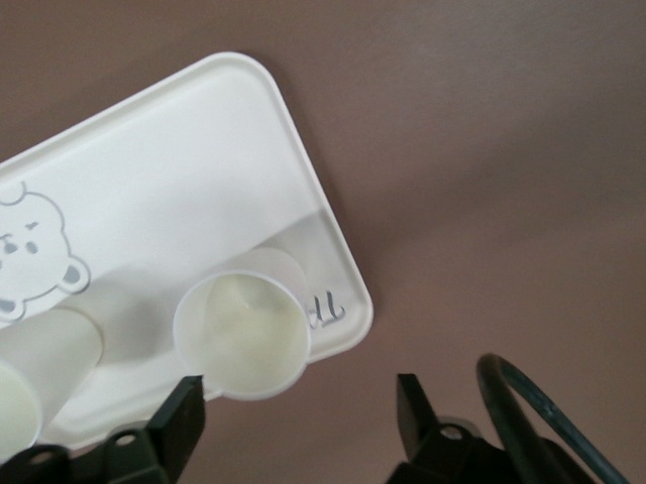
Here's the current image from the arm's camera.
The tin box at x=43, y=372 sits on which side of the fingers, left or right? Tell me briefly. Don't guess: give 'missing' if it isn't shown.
missing

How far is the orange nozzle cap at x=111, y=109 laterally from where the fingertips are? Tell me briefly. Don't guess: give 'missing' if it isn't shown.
missing

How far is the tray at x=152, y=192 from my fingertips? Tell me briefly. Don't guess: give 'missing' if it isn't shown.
It measures 0.185m.

